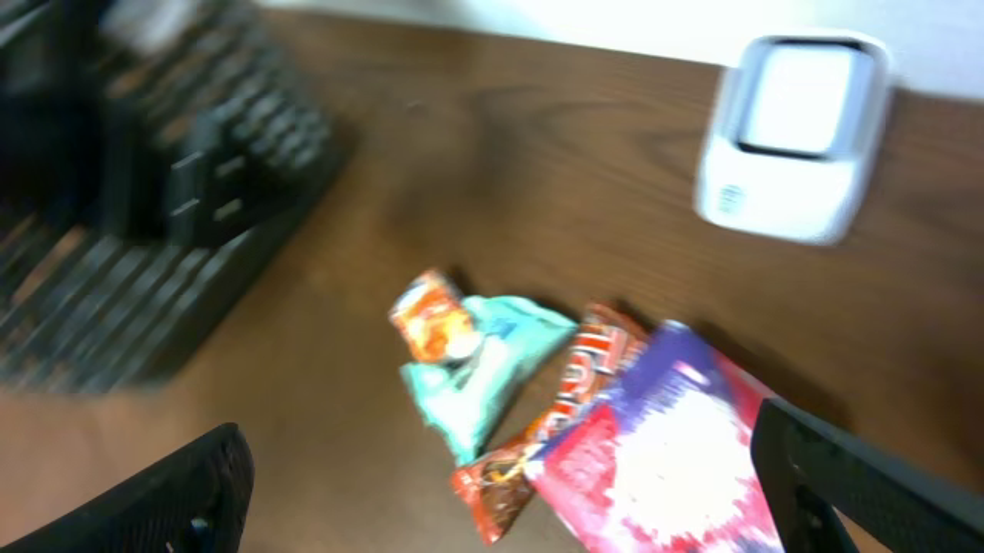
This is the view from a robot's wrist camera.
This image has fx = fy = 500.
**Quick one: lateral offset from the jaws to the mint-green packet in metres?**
Left by 0.018m

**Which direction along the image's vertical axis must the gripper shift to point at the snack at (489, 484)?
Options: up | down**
down

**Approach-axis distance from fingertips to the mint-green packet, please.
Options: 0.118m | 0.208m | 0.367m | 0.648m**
0.208m

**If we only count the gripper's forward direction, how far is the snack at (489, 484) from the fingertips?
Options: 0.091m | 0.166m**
0.166m

